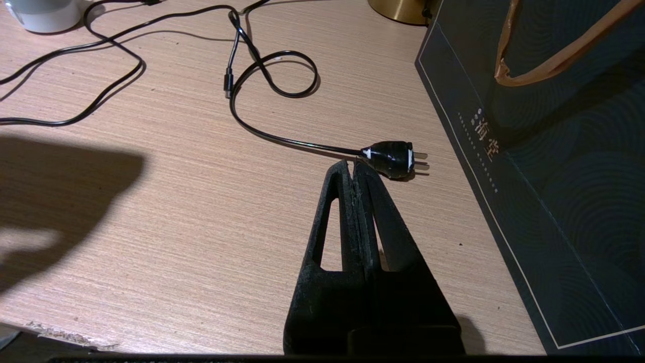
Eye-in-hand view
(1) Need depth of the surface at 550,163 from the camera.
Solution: Around 20.7 centimeters
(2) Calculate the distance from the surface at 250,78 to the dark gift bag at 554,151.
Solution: Around 27.6 centimeters
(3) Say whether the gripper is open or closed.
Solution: The gripper is closed, or nearly so, with its fingertips together.
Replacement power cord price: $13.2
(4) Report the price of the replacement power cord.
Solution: $13.2
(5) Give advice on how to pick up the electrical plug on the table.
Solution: Grip it by its black body rather than by the metal prongs or the cord.
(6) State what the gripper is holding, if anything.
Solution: The gripper does not appear to be holding anything.
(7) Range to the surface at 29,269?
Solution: Around 21.7 centimeters
